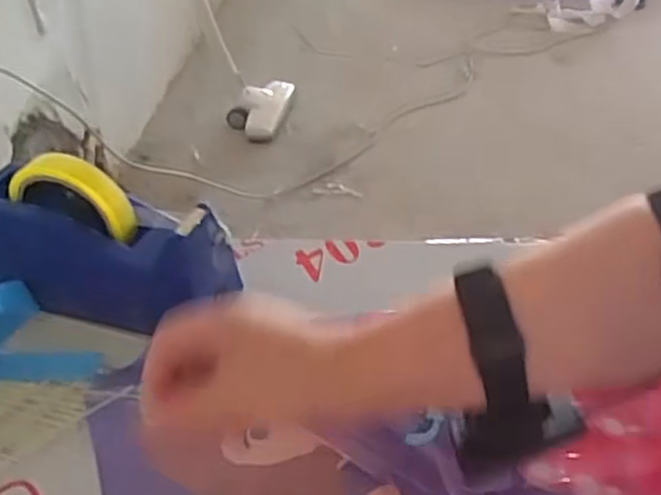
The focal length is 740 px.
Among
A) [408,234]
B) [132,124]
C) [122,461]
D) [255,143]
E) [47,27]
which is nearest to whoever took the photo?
[122,461]

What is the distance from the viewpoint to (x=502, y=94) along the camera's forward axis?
5.895 feet

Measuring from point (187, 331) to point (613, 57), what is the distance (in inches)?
70.98

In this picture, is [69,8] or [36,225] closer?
[36,225]

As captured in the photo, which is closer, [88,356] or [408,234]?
[88,356]

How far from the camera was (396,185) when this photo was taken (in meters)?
1.551

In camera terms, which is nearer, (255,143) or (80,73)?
(80,73)

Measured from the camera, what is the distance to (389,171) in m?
1.587

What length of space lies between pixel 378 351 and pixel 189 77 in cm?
142.4

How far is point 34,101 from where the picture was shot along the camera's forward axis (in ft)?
4.061

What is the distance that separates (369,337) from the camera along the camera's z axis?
394 mm

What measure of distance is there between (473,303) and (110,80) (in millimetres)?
1563

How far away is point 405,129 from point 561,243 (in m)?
1.349

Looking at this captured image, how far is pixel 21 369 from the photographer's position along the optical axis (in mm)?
573

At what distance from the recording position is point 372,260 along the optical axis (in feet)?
2.117

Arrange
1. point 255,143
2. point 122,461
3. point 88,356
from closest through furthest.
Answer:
point 122,461 → point 88,356 → point 255,143

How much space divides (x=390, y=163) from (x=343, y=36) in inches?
18.85

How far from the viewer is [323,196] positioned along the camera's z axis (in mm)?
1488

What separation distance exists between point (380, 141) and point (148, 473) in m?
1.237

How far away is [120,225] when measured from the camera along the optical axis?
56.8cm

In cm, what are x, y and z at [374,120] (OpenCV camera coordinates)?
(10.2, -29.6, 171.0)

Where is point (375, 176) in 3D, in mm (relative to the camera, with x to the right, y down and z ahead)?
(96, -151, 1569)

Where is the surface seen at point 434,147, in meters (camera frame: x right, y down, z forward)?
(0.233, -0.225, 1.644)
